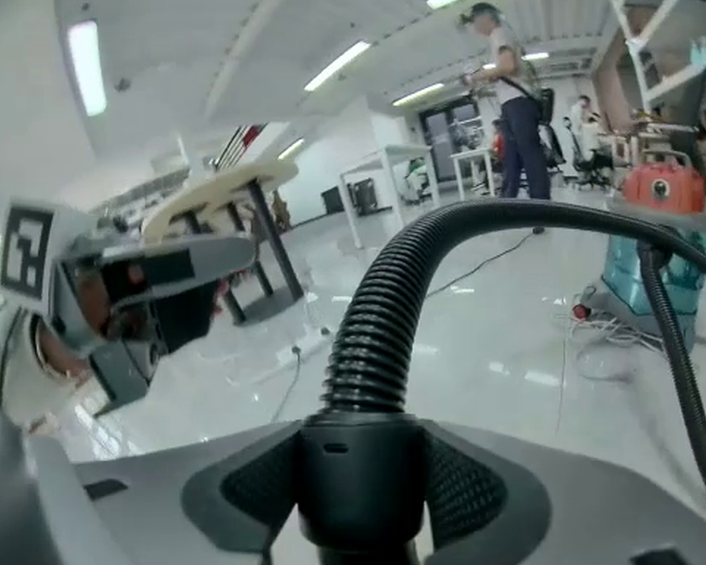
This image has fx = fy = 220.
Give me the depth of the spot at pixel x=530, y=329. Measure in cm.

The spot at pixel x=530, y=329 sits about 52.9 centimeters away.

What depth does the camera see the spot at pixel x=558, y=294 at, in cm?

61.6 centimeters from the camera.

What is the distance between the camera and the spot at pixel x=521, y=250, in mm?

1047 millimeters.

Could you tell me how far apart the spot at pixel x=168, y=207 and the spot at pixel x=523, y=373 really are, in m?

About 1.420 meters, straight-line.

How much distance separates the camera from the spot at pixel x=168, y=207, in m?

The depth is 0.827 meters.

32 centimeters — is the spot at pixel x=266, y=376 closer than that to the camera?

No.

